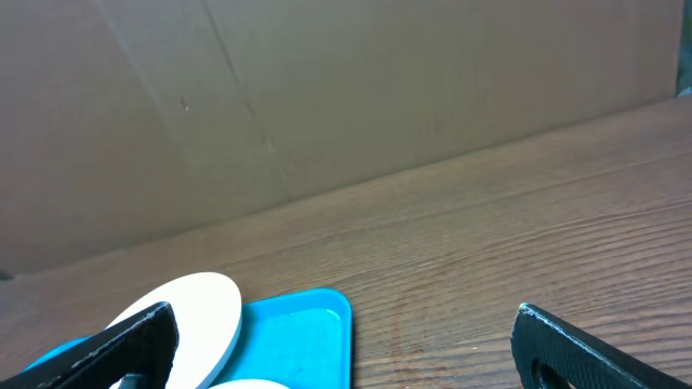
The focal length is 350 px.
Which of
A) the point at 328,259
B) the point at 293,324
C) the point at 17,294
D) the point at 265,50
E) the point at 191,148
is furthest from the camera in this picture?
the point at 17,294

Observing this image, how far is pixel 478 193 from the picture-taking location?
1.550ft

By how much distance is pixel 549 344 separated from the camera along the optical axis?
0.256ft

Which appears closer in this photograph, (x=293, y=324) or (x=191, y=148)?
(x=293, y=324)

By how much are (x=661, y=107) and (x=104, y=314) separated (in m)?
0.874

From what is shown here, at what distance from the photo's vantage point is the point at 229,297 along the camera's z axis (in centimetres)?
38.6

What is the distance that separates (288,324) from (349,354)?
0.323 feet

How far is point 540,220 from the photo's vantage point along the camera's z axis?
384mm

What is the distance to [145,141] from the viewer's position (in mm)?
604

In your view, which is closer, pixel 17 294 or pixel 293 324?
pixel 293 324

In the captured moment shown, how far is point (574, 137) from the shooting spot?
0.519m

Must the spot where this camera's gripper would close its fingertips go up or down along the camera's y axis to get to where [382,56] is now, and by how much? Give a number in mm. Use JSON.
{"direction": "up", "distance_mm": 233}

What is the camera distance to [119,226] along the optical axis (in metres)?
0.702

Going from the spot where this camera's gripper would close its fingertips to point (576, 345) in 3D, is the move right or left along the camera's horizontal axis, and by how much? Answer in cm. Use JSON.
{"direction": "right", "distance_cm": 4.7}

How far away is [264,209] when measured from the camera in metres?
0.657

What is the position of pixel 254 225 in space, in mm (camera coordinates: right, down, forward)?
(-155, 57, 617)

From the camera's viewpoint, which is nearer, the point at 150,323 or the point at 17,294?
the point at 150,323

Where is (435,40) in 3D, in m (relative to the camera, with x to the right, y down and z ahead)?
(0.130, -0.215, 0.493)

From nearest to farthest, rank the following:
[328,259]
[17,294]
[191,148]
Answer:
[328,259] < [191,148] < [17,294]

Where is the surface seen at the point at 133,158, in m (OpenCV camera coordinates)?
(-0.374, -0.062, 0.623)

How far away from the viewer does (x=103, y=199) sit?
672mm

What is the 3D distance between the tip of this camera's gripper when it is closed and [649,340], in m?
0.266

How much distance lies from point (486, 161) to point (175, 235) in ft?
1.934

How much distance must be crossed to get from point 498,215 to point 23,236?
91.9 centimetres

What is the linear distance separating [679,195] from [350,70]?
41.4 centimetres

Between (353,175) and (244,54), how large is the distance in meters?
0.257

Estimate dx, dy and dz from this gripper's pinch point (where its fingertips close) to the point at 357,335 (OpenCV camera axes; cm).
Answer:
(1.4, 9.9, 23.3)
